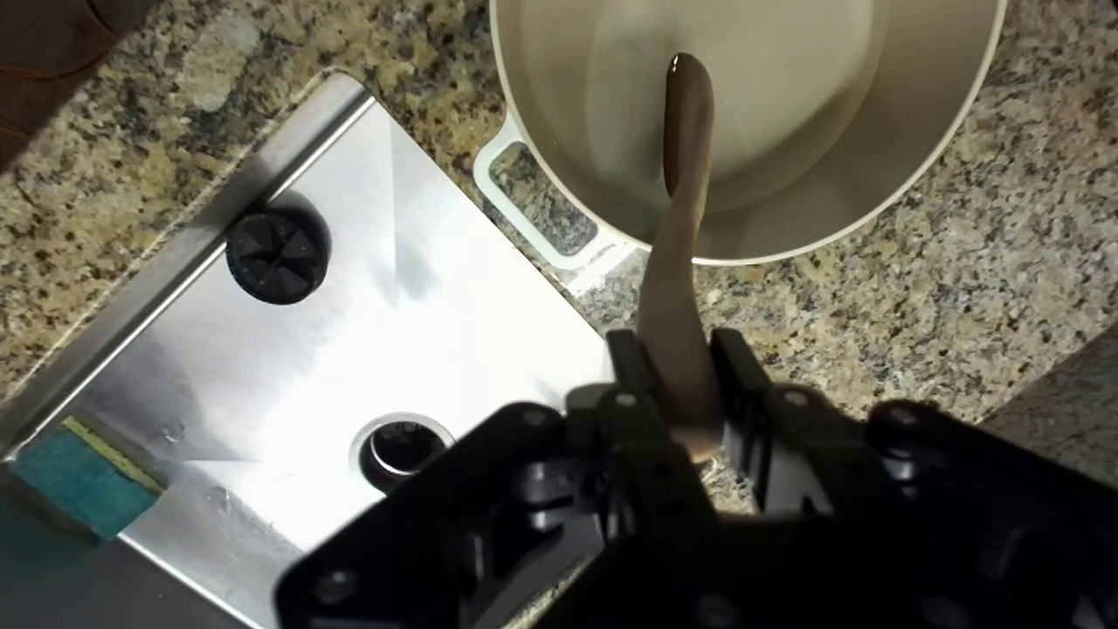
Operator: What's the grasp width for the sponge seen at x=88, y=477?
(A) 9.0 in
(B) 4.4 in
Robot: B
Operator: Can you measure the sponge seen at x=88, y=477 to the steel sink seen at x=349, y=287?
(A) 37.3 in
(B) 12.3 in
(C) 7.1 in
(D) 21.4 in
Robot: B
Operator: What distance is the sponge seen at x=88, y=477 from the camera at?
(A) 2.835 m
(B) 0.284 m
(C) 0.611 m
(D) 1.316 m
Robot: C
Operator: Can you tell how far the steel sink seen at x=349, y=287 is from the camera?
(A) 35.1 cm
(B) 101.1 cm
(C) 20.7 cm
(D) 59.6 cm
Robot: D
